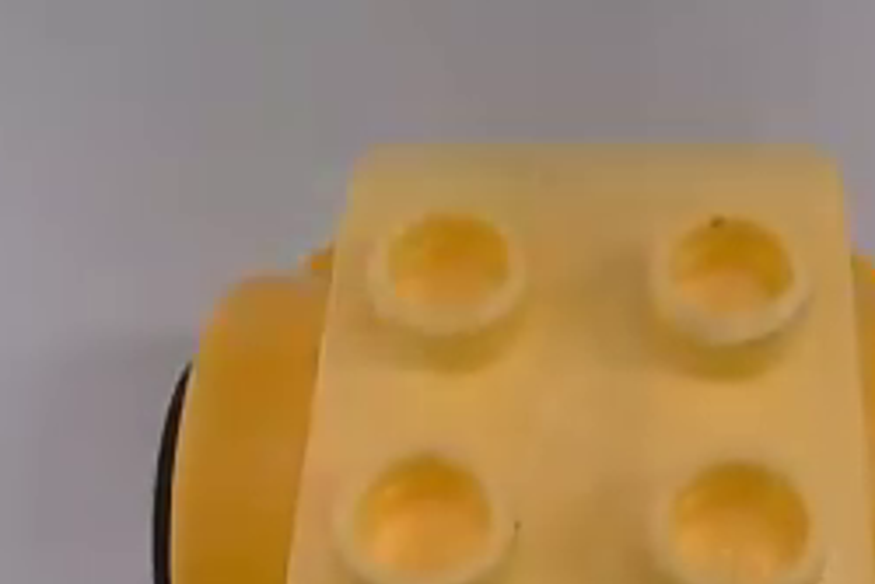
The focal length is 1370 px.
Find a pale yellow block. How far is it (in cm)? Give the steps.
Pixel: (572, 400)
Endpoints: (310, 421), (866, 430)
Span in the image = sqrt((866 - 310)^2 + (430 - 421)^2) = 556 px
True span ≈ 3.2 cm
Distance = focal length * true span / span in the image = 1370 * 3.2 / 556 = 7.9 cm
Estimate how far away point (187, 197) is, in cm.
14.4
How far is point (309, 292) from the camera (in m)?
0.098
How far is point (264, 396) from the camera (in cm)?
9.1
